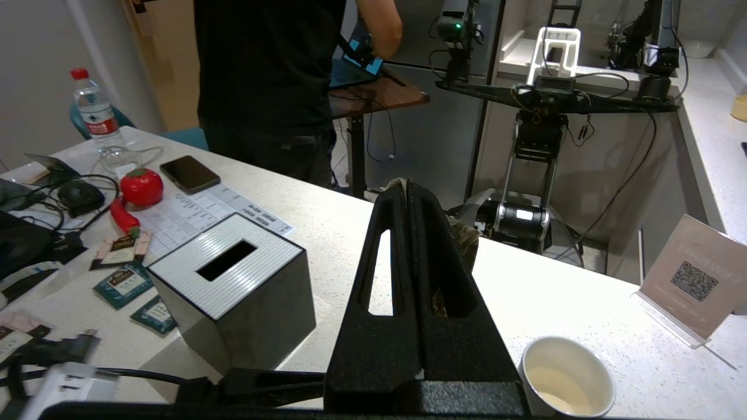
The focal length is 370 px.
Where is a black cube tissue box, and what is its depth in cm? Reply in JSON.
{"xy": [231, 282], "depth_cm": 42.1}
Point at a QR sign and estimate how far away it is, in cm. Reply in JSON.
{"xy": [696, 283], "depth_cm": 49.2}
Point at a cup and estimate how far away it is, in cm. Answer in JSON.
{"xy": [569, 385], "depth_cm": 40.5}
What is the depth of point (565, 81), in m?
1.144
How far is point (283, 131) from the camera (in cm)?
98.7
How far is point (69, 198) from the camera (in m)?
0.838
